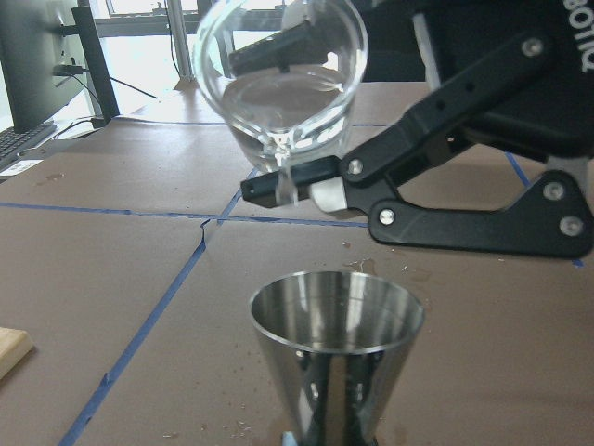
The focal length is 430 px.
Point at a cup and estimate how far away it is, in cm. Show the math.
Location: (345, 364)
Opposite edges: (266, 358), (405, 358)
Size in the image = 405 − 266 = 139 px
Real size ≈ 5.5 cm
Distance = focal length × real size ÷ size in the image = 430 × 5.5 ÷ 139 = 17.0 cm
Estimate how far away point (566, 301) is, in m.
0.391
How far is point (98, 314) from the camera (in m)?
0.406
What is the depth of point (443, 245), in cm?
13.1
